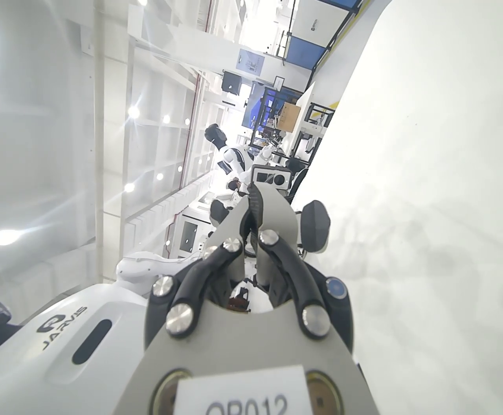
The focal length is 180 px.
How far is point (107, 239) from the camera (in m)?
3.493
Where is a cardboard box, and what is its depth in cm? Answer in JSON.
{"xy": [289, 114], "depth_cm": 157.9}
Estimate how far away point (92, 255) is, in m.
3.412
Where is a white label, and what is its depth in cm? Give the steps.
Pixel: (278, 391)
Edges: (177, 390), (307, 390)
Size in the image = 307 − 177 = 130 px
True size ≈ 3.3 cm
Distance = focal length × true size ÷ size in the image = 180 × 3.3 ÷ 130 = 4.6 cm
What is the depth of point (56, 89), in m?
2.283
